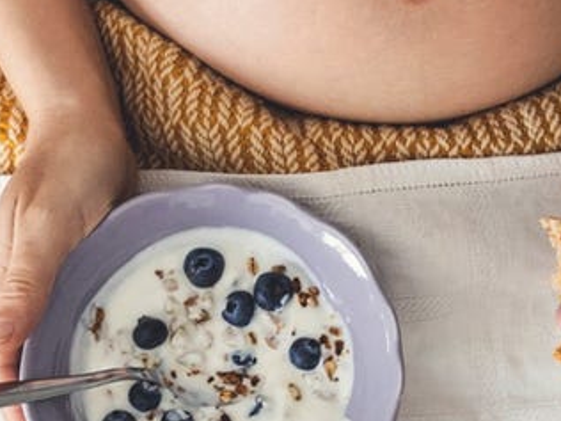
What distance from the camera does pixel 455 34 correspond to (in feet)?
2.77

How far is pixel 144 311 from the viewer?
31.9 inches

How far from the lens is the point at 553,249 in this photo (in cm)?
86

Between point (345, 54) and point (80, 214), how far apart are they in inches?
7.6

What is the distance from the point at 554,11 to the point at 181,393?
1.10ft

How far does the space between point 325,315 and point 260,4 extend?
0.20 meters

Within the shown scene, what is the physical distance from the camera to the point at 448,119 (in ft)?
2.97

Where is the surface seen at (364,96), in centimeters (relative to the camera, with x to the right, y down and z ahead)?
(6, -7, 88)

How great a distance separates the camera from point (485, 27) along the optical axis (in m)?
0.84

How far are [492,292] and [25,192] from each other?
0.30m

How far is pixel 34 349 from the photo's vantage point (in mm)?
796

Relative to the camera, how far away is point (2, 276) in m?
0.81

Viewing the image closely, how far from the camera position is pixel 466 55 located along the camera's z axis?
853mm

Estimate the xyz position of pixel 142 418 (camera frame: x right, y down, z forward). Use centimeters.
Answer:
(-8, 12, 80)

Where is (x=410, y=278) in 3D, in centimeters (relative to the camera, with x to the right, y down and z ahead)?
(8, 4, 85)

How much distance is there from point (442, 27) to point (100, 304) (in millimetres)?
273

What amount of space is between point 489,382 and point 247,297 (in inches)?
6.6

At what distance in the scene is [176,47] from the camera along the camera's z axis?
896 millimetres
